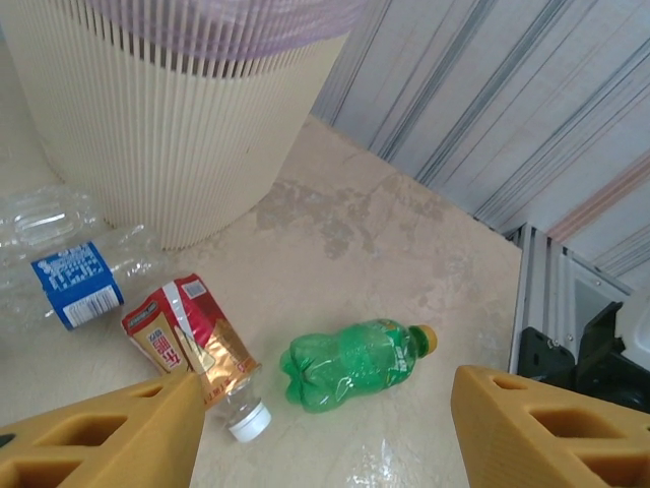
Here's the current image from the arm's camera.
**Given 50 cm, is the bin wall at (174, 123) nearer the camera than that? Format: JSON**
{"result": true}

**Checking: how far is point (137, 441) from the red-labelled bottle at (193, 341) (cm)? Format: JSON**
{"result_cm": 22.4}

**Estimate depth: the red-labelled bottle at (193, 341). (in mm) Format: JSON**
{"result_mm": 276}

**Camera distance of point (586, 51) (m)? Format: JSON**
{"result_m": 0.471}

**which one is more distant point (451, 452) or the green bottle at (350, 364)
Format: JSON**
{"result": "point (451, 452)"}

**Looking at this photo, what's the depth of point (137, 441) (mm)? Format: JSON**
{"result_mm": 64}

